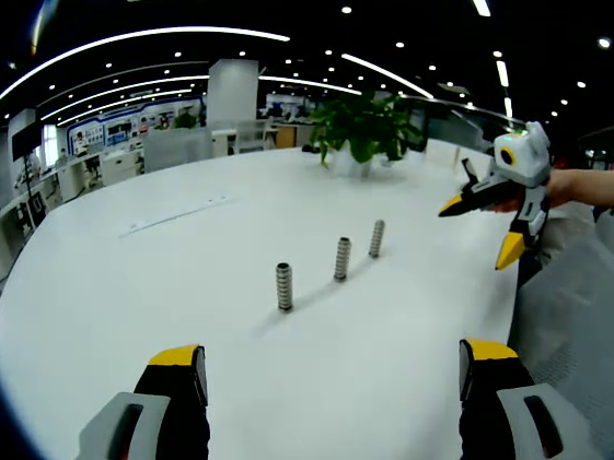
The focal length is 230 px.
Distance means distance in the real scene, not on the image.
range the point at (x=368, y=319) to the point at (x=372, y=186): 20.1 inches
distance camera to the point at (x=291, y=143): 177.6 inches
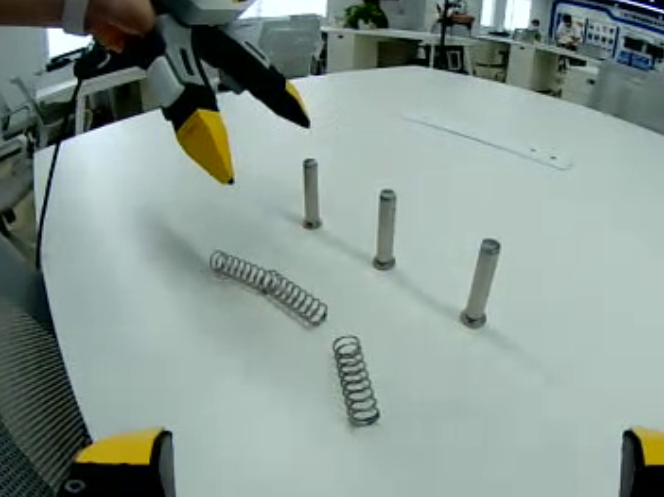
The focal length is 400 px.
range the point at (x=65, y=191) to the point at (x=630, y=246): 26.3 inches
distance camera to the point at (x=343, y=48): 144.6 inches
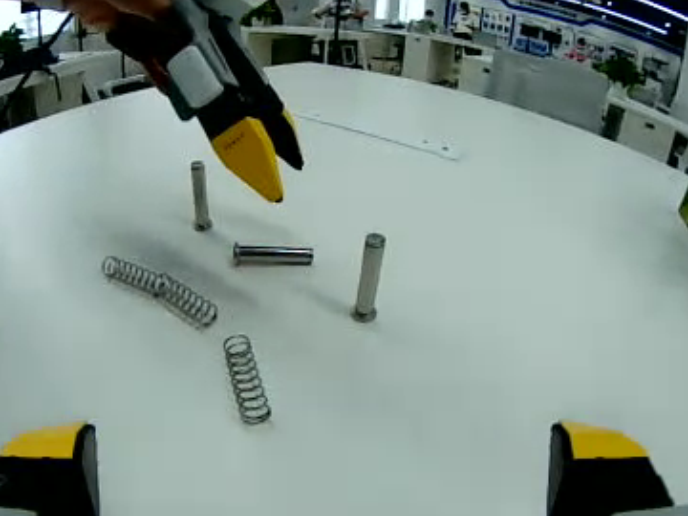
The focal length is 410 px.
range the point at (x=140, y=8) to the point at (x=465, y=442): 11.7 inches
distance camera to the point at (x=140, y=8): 6.9 inches
